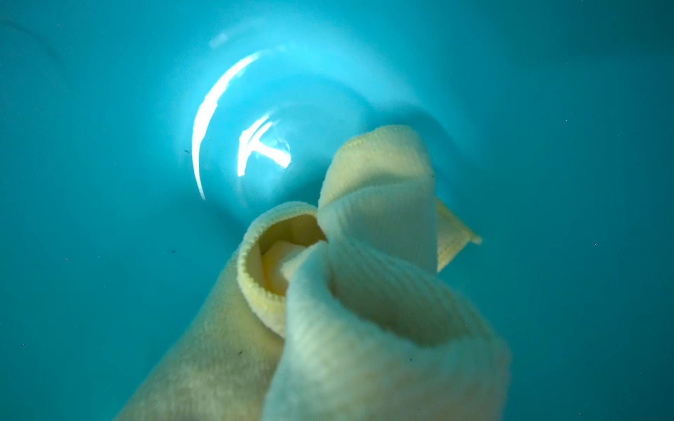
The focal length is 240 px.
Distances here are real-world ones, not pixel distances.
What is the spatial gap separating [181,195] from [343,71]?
0.108 meters

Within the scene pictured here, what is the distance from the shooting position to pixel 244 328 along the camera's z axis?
0.267ft

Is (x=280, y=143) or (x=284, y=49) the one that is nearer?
(x=284, y=49)

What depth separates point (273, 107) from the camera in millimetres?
125

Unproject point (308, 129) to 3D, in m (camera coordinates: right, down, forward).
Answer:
(-0.013, -0.040, 0.129)

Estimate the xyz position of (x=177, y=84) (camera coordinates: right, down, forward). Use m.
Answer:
(-0.073, -0.054, 0.112)

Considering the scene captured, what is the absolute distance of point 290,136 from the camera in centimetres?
13.1

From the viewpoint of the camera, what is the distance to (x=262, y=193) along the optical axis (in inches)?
5.66

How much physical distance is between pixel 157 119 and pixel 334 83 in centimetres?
8.8

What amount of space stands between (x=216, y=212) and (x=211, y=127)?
0.046 metres

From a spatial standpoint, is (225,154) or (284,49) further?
(225,154)

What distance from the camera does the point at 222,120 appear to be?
127mm

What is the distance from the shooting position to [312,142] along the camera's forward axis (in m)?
0.132

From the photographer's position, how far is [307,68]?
0.381 feet

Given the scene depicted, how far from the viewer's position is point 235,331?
80mm

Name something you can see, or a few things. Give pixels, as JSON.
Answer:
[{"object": "turquoise inner wall", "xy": [146, 146]}, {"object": "cloth", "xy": [364, 272]}]

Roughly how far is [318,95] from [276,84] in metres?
0.022
